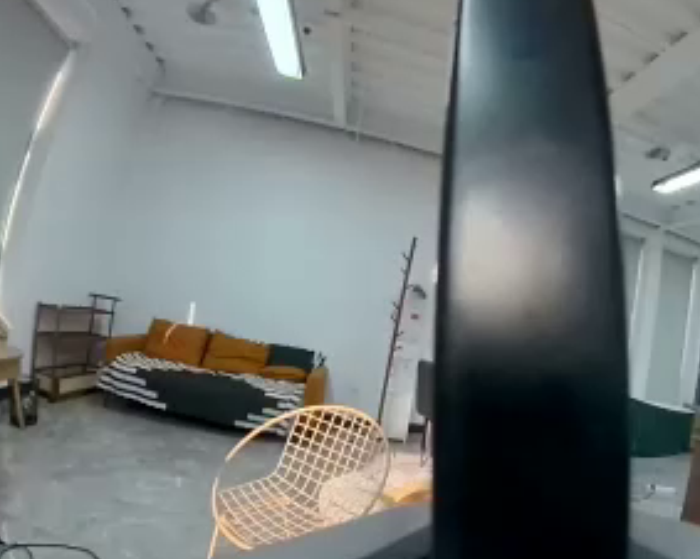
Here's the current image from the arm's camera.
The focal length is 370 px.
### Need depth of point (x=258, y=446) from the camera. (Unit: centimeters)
About 302cm

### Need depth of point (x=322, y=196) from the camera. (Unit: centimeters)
About 411cm

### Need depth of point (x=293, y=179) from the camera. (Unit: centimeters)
About 415cm

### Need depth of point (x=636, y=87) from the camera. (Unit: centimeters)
About 198cm

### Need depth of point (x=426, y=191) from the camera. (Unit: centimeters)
About 403cm

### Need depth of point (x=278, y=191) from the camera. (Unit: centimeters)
About 414cm

